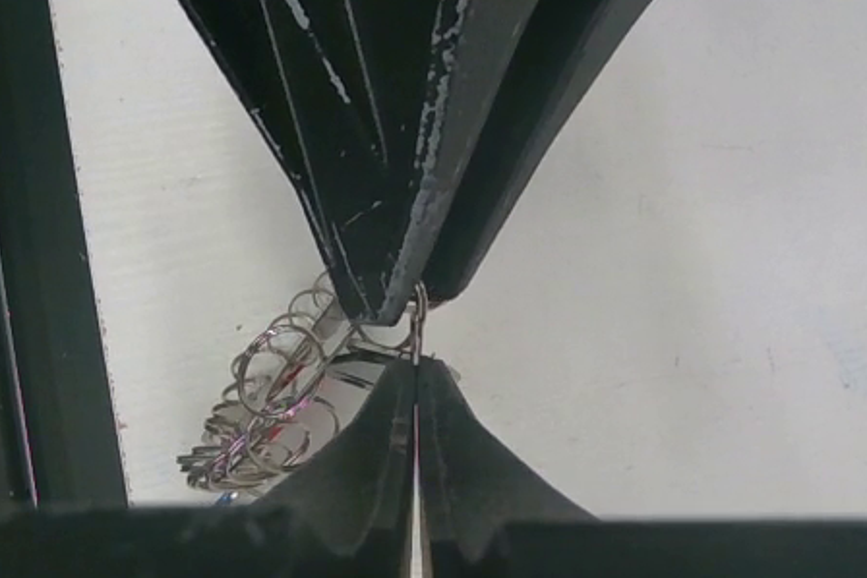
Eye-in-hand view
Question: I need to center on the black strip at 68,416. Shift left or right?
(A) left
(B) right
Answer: (A) left

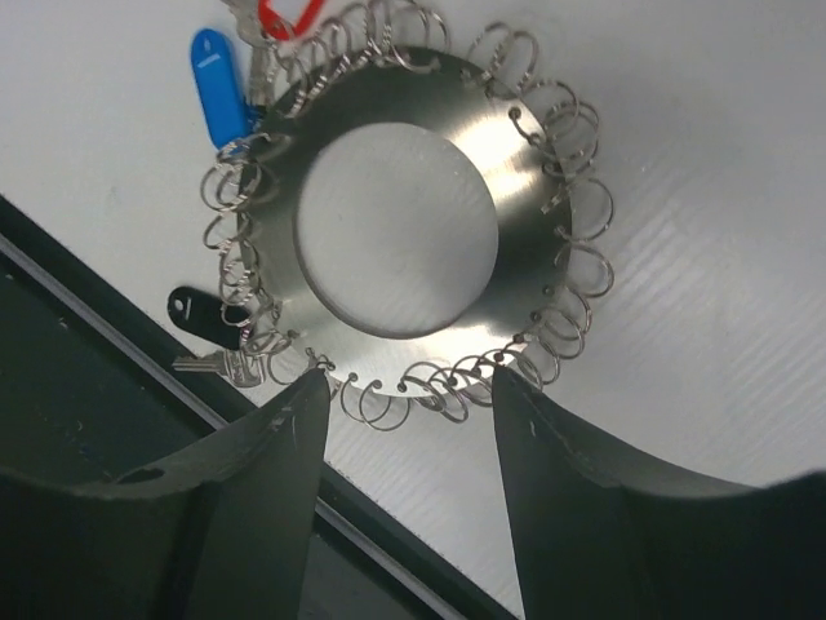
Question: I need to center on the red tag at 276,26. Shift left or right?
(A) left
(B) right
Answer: (A) left

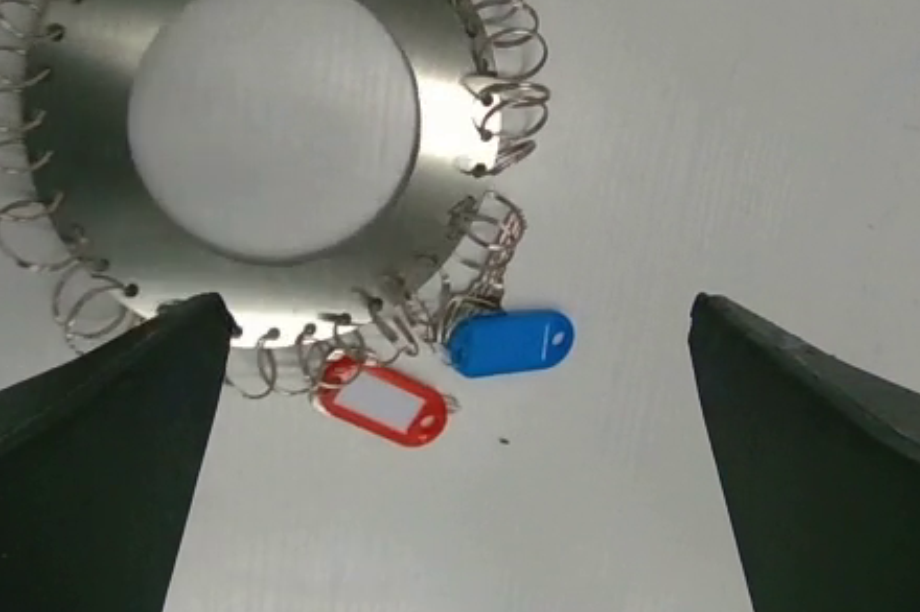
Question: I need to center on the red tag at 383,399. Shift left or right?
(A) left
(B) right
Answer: (A) left

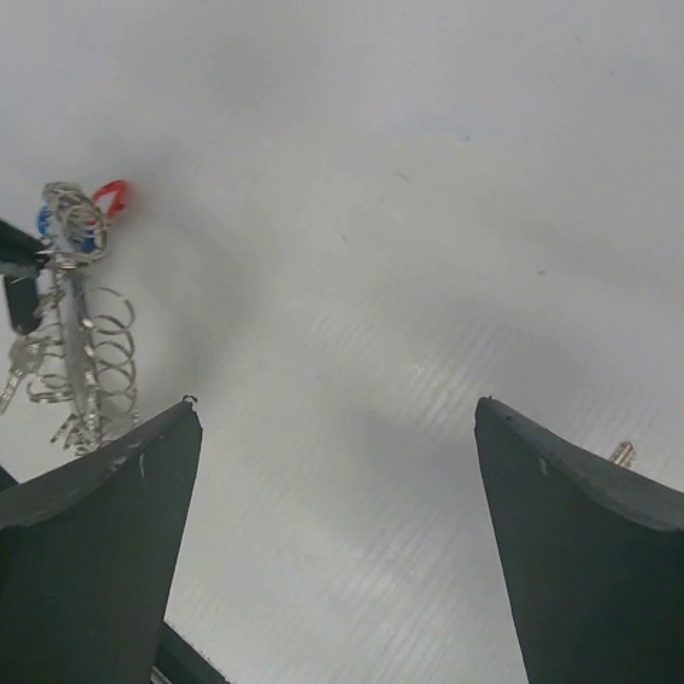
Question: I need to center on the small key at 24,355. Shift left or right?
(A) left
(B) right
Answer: (A) left

